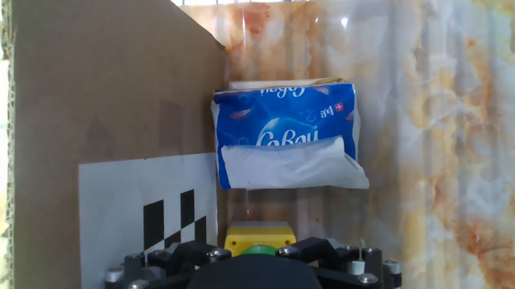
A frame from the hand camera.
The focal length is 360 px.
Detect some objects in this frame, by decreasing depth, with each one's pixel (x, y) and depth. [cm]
yellow box: [241, 236]; 36.1 cm
blue tissue pack: [274, 116]; 34.3 cm
checkered paper sheet: [126, 207]; 21.7 cm
cardboard box: [97, 80]; 19.3 cm

